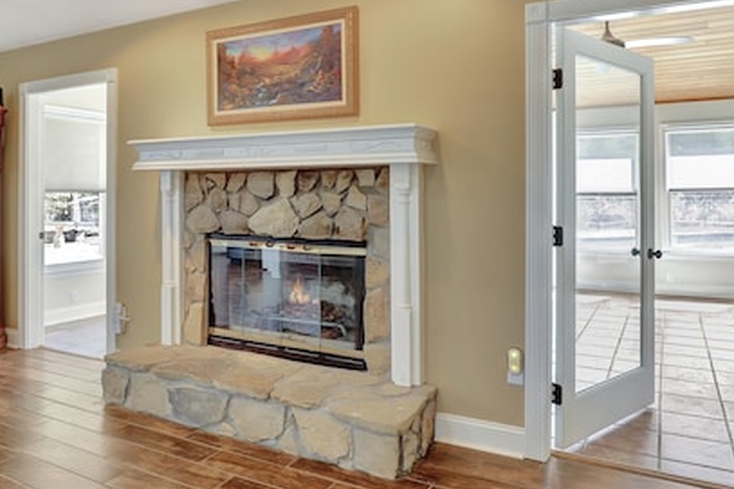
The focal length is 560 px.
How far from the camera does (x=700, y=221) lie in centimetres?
725

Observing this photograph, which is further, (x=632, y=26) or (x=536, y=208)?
(x=632, y=26)

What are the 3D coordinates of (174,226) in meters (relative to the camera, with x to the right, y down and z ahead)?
(-1.29, -0.13, 3.72)

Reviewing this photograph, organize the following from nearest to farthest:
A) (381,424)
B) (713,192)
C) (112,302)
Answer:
(381,424) → (112,302) → (713,192)

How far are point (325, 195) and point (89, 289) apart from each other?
4.01m

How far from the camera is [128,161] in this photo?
4006 mm

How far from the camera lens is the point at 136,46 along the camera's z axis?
3.89 metres

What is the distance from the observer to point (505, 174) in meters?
2.73

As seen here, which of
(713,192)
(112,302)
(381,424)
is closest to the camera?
(381,424)

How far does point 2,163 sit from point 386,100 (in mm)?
3622

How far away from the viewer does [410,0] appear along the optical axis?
288 cm

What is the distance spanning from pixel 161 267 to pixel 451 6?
254 centimetres

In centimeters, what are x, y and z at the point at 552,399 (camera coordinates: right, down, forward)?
(91, 75, 278)

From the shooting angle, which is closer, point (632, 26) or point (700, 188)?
point (632, 26)

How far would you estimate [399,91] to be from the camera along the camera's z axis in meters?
2.97

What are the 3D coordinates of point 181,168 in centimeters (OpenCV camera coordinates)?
(-118, -49, 354)

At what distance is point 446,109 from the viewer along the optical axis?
112 inches

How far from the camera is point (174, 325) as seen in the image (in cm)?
374

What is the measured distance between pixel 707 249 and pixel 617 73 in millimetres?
5251

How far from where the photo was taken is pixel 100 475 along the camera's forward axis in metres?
2.57

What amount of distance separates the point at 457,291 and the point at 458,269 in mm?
113

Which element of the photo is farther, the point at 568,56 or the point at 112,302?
the point at 112,302

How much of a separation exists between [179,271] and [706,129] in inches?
267
